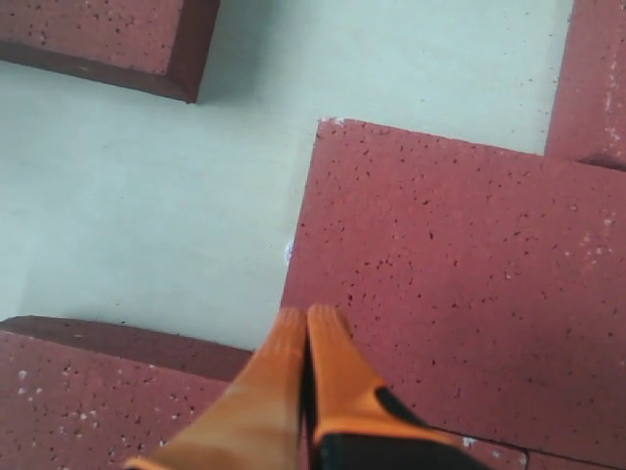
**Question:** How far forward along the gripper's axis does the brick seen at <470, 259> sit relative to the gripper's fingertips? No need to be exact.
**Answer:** For the fingertips to be even with the brick seen at <470, 259>, the arm must advance 8 centimeters.

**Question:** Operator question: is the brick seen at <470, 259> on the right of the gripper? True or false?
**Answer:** true

